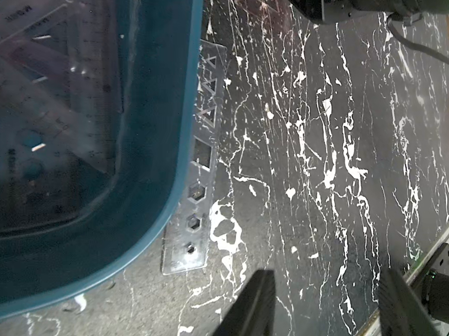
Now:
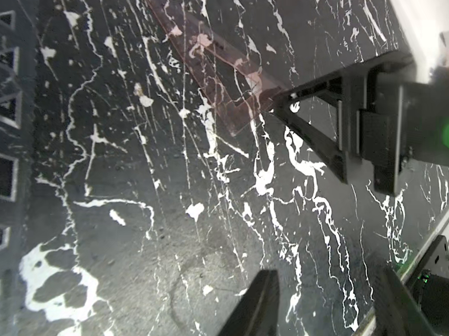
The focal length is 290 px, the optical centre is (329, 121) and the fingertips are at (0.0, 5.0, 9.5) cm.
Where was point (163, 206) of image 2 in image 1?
[274, 187]
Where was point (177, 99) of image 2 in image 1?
[285, 115]
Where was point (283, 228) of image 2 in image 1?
[338, 215]
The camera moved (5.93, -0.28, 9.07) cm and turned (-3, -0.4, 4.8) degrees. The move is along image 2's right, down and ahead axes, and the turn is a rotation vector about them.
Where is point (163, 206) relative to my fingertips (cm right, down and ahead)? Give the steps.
Same point in image 1: (274, 187)
Lens distortion: small
Without the rotation = (274, 187) rotated by (3, 0.4, -4.8) degrees = (282, 175)
Parallax in x = 282 - 163 = 119 px
Pixels from centre = 282 - 329 = -47 px
Depth = (focal length * move right - pixels from centre * move ahead) / parallax = (290 * 5.93 - (-47) * 9.07) / 119 = (1719.7 - (-426.29)) / 119 = 2145.99 / 119 = 18.0 cm
Right of the camera ~ -10.2 cm
Down from the camera ~ 5.0 cm
Offset = (right, down, depth) - fingertips = (-10.2, 5.0, 18.0) - (0.0, 5.0, 9.5) = (-10.2, 0.0, 8.5) cm
Would the fingertips close on that exact spot? no
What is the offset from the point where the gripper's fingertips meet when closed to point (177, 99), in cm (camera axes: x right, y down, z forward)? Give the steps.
Same point in image 1: (285, 115)
Lens distortion: small
Without the rotation = (285, 115) rotated by (3, 0.4, -4.8) degrees = (286, 103)
Parallax in x = 286 - 177 = 109 px
Pixels from centre = 286 - 329 = -43 px
Depth = (focal length * move right - pixels from centre * move ahead) / parallax = (290 * 5.93 - (-43) * 9.07) / 109 = (1719.7 - (-390.01)) / 109 = 2109.71 / 109 = 19.4 cm
Right of the camera = (x - centre x) * depth / focal length = (177 - 329) * 19.4 / 290 = -10.2 cm
Down from the camera = (y - centre y) * depth / focal length = (99 - 121) * 19.4 / 290 = -1.5 cm
Offset = (right, down, depth) - fingertips = (-10.2, -1.5, 19.4) - (0.0, 5.0, 9.5) = (-10.2, -6.5, 9.9) cm
Would the fingertips close on that exact spot? no
